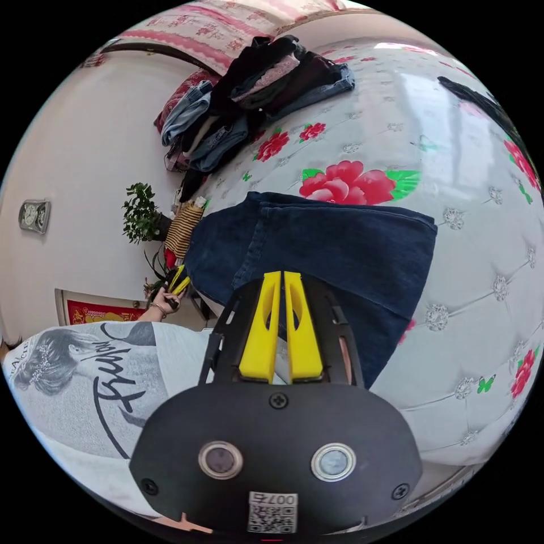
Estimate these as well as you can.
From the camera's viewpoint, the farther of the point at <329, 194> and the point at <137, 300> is the point at <137, 300>.
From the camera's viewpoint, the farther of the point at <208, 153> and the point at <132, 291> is the point at <132, 291>.
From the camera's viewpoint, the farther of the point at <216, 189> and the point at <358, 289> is the point at <216, 189>.
